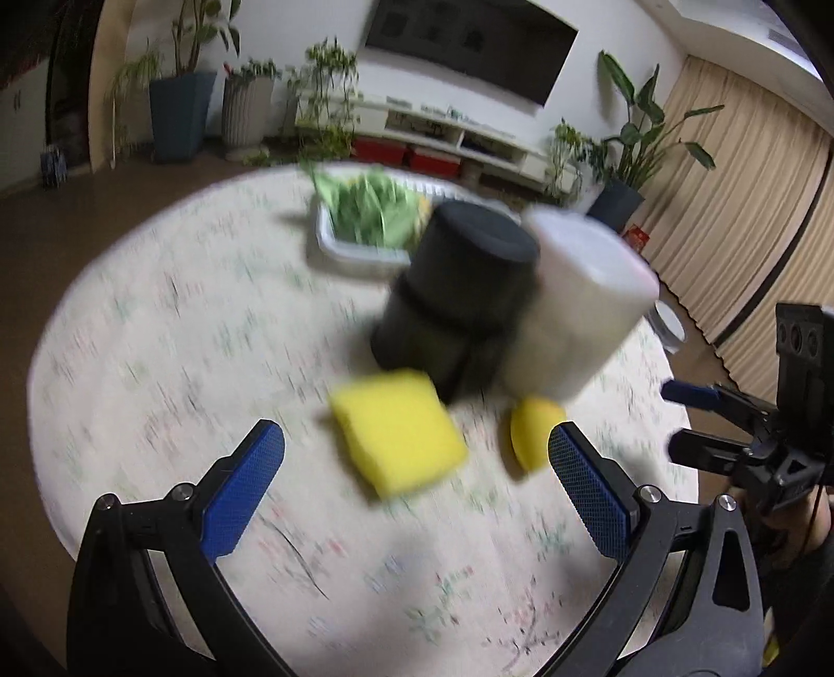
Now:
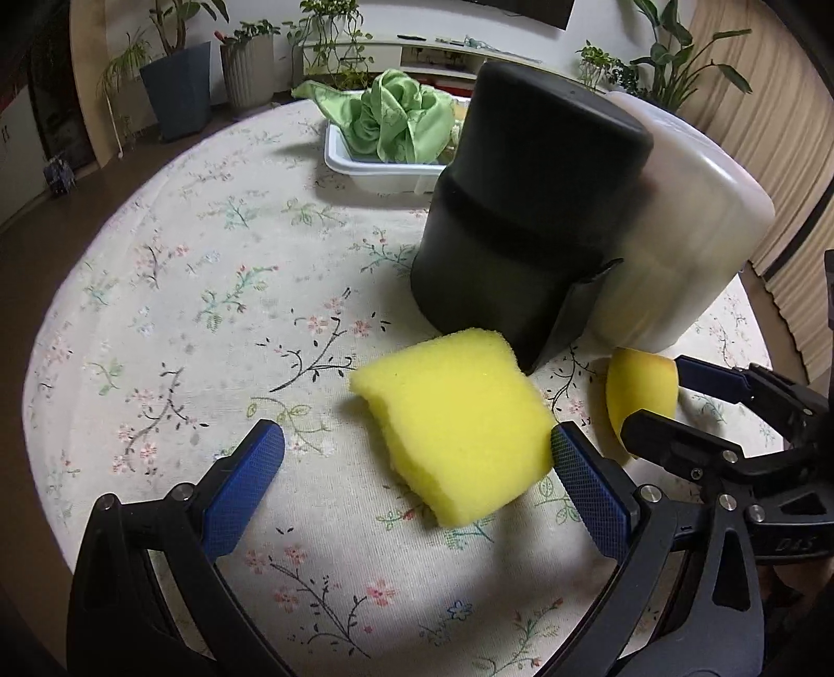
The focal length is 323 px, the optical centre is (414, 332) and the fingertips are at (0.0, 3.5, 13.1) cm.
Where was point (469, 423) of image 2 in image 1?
[403, 431]
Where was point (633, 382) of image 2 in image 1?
[528, 422]
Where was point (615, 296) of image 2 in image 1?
[515, 357]
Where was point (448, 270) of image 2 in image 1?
[397, 335]
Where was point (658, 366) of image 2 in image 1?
[547, 411]
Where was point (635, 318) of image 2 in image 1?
[531, 375]
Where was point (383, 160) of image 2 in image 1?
[359, 242]
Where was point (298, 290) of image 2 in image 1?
[291, 335]
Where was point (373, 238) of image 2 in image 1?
[347, 305]
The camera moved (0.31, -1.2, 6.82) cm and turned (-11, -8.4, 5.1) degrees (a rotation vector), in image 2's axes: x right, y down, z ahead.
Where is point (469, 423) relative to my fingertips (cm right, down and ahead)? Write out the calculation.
Match in image 1: (403, 431)
Lens distortion: small
Corrected for the turn = (403, 431) rotated by (11, 8.4, -5.1) degrees = (456, 365)
Disparity in y = 365 − 423 = -58 px
Pixels from centre = 365 − 332 = 33 px
Depth = (focal length × move down − pixels from centre × move ahead) / disparity = (323 × (-1.2) − 33 × 6.82) / (-58) = (-387.6 − 225.06) / (-58) = -612.66 / (-58) = 10.6 cm
Right of the camera = (x − centre x) × depth / focal length = (469 − 414) × 10.6 / 323 = 1.8 cm
Down from the camera = (y − centre y) × depth / focal length = (423 − 332) × 10.6 / 323 = 3.0 cm
Offset = (right, down, depth) − fingertips = (1.8, 3.0, 10.6) − (0.0, 3.5, 13.1) = (1.8, -0.5, -2.5) cm
If I closed now, would that point be between the fingertips? maybe
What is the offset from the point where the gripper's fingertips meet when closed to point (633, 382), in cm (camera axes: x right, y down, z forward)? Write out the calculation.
Match in image 1: (528, 422)
Lens distortion: too large to triangulate
Estimated depth ≈ 12.1 cm
Right of the camera ≈ 10.0 cm
Down from the camera ≈ 2.3 cm
Offset = (right, down, depth) − fingertips = (10.0, 2.3, 12.1) − (0.0, 3.5, 13.1) = (10.0, -1.2, -1.0) cm
If I closed now, would that point be between the fingertips? no
